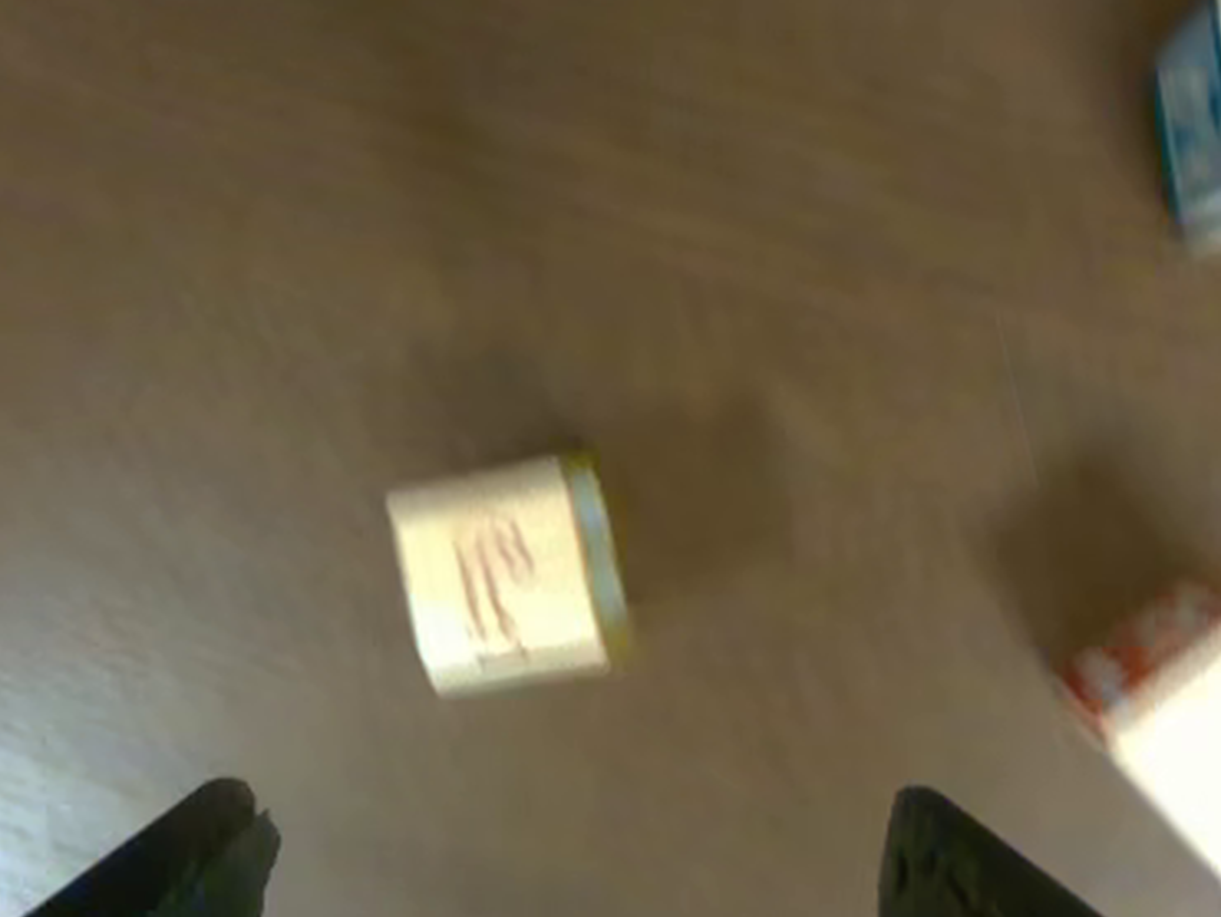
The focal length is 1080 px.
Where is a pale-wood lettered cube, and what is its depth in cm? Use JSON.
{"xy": [503, 532], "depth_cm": 17.5}
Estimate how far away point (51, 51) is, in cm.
22.6
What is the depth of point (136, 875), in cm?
7.3
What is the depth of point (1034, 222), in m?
0.188
